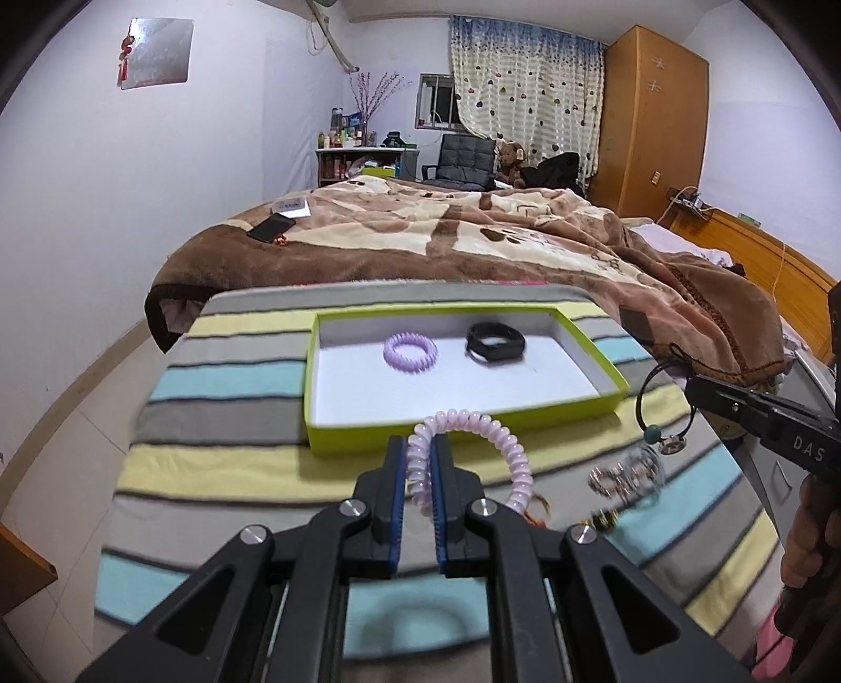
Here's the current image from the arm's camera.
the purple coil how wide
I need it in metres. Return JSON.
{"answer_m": 0.053}
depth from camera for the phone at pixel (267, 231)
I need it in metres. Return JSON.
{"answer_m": 0.747}
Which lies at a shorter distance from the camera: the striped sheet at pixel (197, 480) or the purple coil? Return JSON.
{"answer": "striped sheet"}
